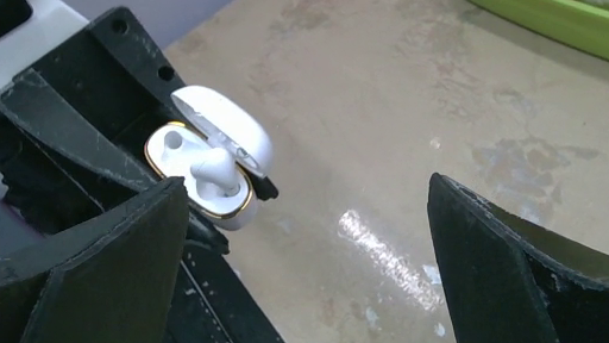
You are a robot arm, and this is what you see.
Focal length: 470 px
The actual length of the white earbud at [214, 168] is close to 1.8 cm.
